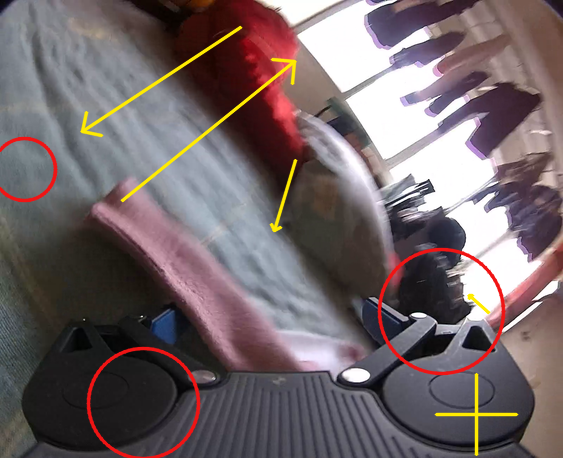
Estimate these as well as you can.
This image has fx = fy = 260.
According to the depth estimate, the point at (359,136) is 1632 millimeters from the camera.
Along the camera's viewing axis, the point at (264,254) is 347 millimeters out.
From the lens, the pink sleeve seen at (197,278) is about 138 millimeters away.
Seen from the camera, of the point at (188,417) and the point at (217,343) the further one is the point at (217,343).
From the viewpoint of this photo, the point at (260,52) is 580 millimeters away.
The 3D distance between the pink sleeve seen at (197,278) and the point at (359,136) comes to 1756 millimeters.
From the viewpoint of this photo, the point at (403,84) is 1972 millimeters away.
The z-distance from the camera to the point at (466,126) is 2059 millimeters.
